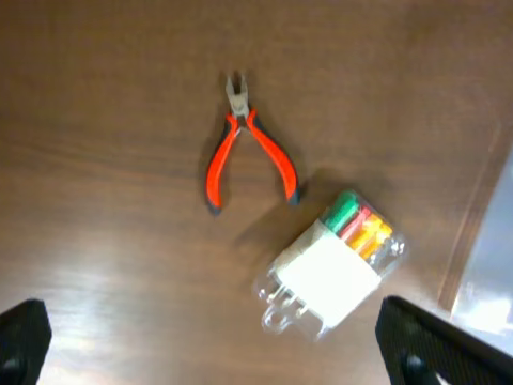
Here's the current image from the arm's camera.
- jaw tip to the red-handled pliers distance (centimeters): 19.7
